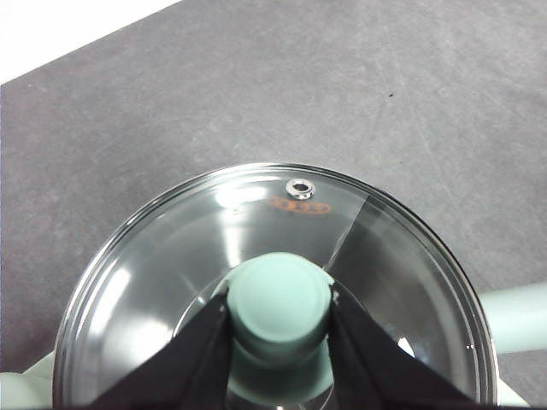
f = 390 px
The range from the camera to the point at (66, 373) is 13.8 cm.
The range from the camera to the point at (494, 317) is 17.8 cm.
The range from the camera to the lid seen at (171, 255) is 16.6 cm.
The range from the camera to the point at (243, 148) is 37.5 cm.
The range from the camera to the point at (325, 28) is 47.5 cm.
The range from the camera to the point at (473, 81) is 43.3 cm.
